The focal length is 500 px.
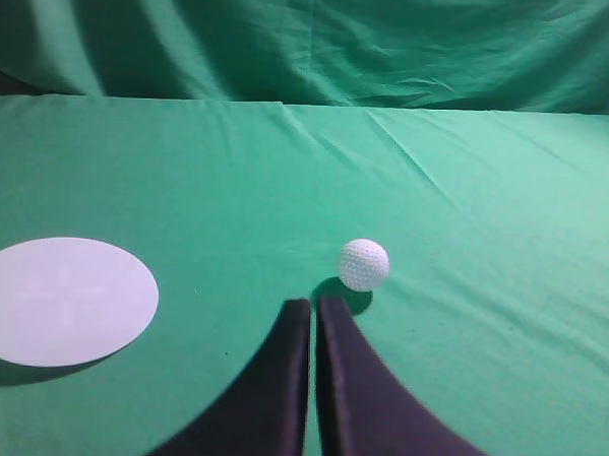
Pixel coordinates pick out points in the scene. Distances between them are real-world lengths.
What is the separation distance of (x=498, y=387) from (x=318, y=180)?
28.6 centimetres

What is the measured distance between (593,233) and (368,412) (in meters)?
0.53

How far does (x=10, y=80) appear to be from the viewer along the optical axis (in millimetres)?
635

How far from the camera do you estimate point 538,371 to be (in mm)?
345

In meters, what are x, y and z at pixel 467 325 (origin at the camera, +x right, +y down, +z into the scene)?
(0.120, 0.072, 0.374)

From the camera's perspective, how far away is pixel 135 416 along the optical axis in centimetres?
28.0

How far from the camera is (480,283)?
16.54 inches

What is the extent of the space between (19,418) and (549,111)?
0.90 meters

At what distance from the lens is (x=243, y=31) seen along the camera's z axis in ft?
2.30

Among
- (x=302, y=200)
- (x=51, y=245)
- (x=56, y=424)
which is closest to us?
(x=56, y=424)

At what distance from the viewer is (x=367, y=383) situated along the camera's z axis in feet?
0.27

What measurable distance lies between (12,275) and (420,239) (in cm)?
32.8

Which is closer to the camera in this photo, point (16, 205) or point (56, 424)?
point (56, 424)

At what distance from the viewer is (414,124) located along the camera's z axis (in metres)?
0.73

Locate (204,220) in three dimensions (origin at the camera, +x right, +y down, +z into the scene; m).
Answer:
(-0.089, -0.006, 0.447)

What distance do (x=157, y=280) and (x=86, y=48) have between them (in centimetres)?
43.2

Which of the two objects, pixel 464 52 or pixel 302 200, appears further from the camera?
pixel 464 52

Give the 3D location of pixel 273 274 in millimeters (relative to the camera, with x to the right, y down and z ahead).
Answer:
(-24, 37, 396)

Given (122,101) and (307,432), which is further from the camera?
(122,101)

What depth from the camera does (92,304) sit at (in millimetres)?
337

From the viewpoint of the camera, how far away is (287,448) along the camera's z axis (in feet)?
0.21

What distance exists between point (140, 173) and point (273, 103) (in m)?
0.28

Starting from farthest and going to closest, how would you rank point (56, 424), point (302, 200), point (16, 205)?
1. point (302, 200)
2. point (16, 205)
3. point (56, 424)
